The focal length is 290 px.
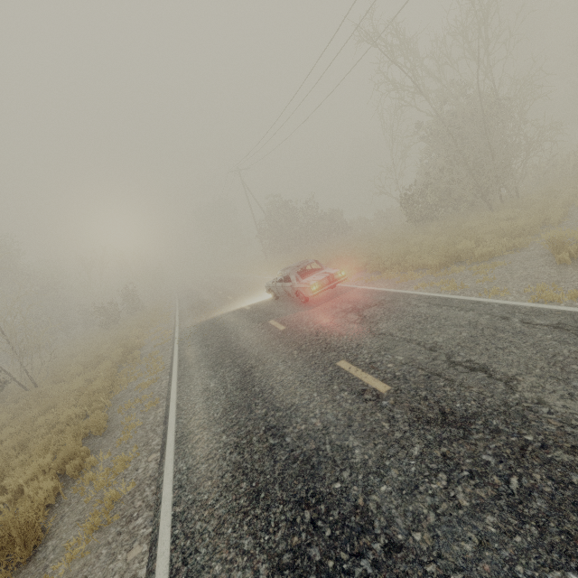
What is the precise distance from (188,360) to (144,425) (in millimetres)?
3092

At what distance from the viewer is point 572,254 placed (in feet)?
24.2

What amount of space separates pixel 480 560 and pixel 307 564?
4.86 ft

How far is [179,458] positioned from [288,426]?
210cm

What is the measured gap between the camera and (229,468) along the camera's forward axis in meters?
4.33

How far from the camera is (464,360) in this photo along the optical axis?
15.2ft

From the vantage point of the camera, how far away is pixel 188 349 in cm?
1132

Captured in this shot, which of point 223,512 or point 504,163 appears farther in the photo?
point 504,163

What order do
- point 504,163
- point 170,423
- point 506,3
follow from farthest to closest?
point 506,3 > point 504,163 > point 170,423

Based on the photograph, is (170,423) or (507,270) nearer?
(170,423)

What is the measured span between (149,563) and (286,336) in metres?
5.63

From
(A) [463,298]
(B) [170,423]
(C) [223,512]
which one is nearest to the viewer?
(C) [223,512]

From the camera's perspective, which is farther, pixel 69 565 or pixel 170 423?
pixel 170 423

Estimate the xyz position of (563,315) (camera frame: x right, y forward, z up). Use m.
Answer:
(4.73, 4.99, -0.46)

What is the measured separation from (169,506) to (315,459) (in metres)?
2.25

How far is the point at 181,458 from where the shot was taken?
5051 millimetres

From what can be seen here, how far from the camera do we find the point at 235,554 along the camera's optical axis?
3098mm

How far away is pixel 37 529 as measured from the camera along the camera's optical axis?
14.9 ft

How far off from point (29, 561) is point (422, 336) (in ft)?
24.4

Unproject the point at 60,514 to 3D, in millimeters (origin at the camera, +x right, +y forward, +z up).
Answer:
(-4004, 5074, -3956)

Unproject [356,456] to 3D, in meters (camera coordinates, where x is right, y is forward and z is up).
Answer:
(0.85, 3.64, -2.11)

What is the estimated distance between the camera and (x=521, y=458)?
114 inches
